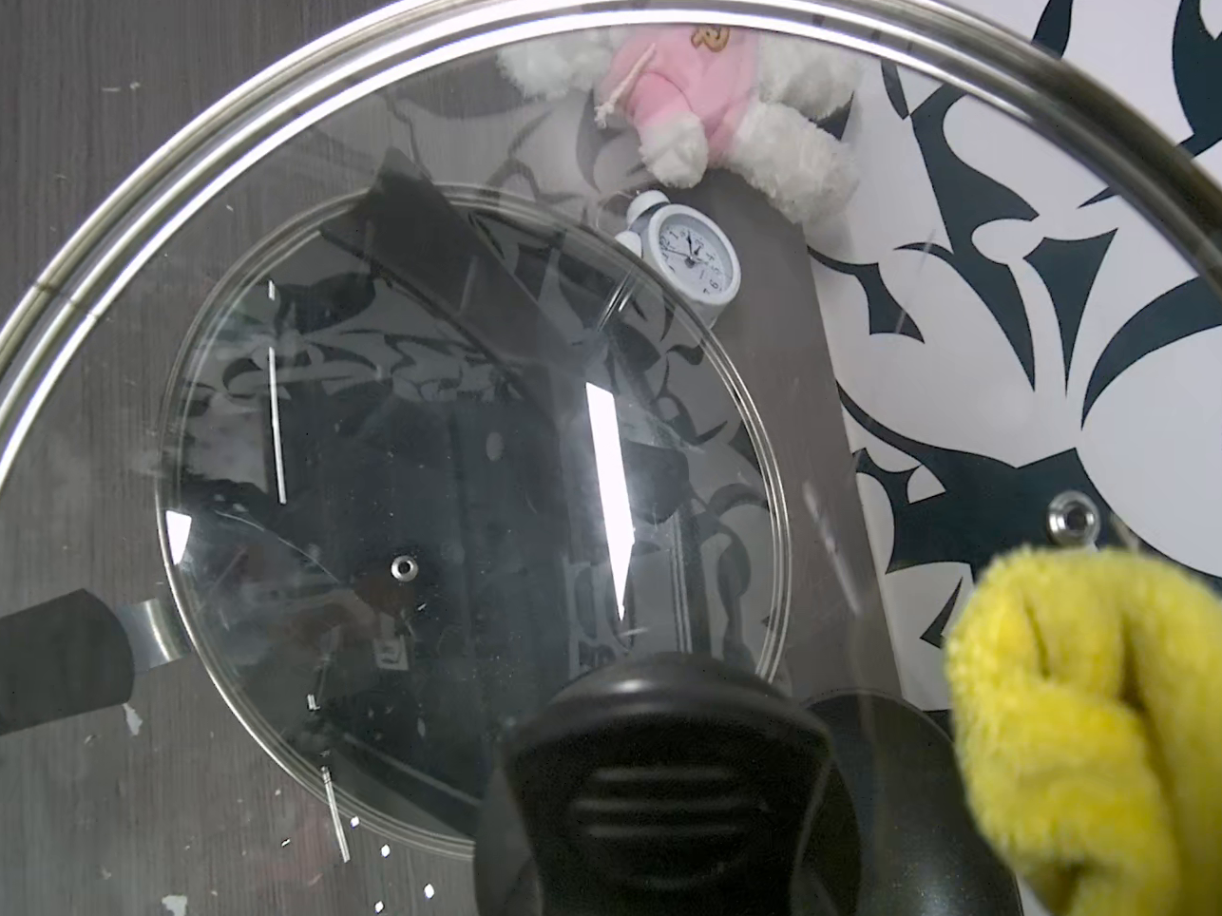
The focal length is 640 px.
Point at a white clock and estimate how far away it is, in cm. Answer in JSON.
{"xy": [672, 234], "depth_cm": 48.2}
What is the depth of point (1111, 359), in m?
0.471
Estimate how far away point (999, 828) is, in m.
0.074
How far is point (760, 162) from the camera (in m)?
0.519
